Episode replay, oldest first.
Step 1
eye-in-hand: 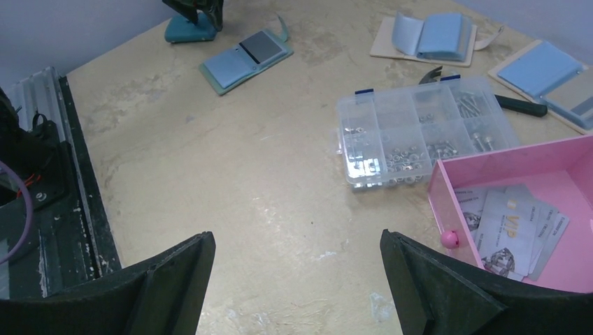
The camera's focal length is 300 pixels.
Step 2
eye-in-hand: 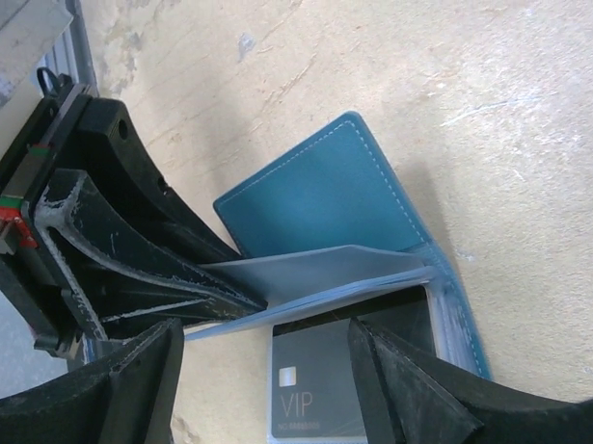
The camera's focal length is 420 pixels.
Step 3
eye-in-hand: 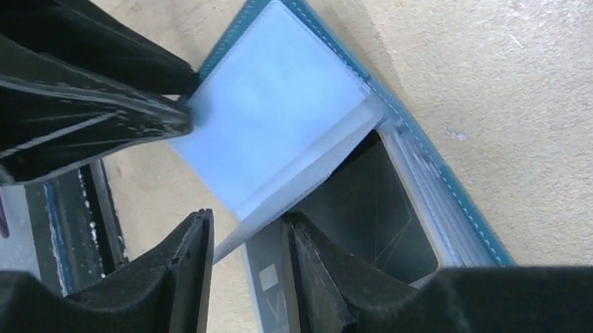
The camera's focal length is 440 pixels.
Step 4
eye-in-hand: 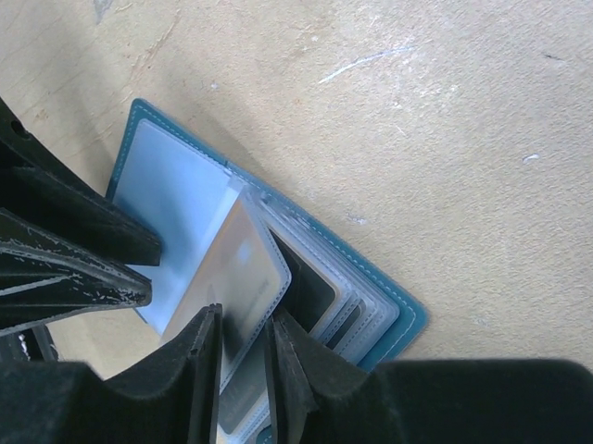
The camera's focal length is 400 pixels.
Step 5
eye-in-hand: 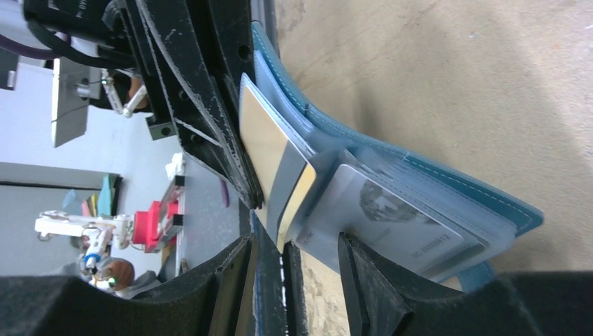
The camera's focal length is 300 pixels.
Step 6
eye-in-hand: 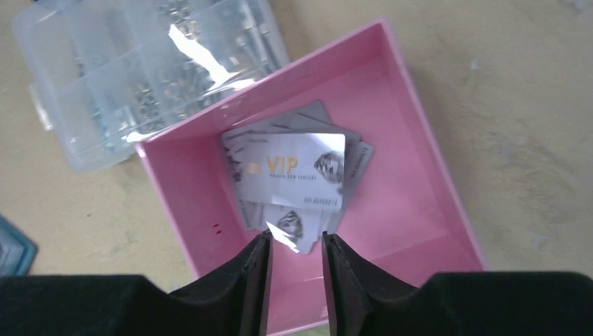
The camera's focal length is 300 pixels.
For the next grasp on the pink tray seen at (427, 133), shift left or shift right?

With the gripper as reference, the pink tray seen at (427, 133) sits to the right.

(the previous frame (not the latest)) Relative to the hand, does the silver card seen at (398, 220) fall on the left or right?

Compared with the jaws, the silver card seen at (398, 220) is off to the right.

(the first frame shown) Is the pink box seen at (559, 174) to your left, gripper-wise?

no

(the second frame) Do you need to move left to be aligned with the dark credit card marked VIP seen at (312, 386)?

no

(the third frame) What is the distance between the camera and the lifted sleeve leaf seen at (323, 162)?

The camera is separated from the lifted sleeve leaf seen at (323, 162) by 172 millimeters.

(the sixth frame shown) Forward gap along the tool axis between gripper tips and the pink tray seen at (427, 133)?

The approach-axis offset between the TCP and the pink tray seen at (427, 133) is 47 millimeters.

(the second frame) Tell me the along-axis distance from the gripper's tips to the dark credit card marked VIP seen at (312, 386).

Projected onto the approach axis, the distance from the fingertips to the dark credit card marked VIP seen at (312, 386) comes to 9 millimeters.

